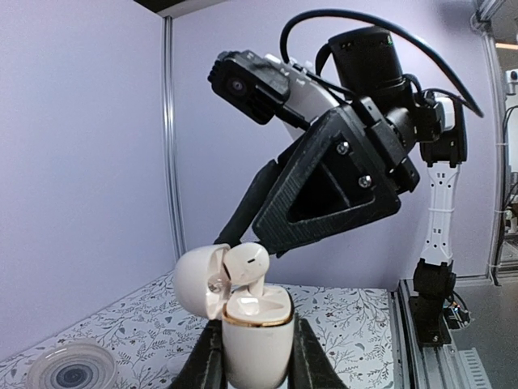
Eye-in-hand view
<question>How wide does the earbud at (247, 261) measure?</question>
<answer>Around 0.6 in across.</answer>
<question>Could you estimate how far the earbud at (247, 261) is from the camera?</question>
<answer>I'd say 3.7 in.</answer>
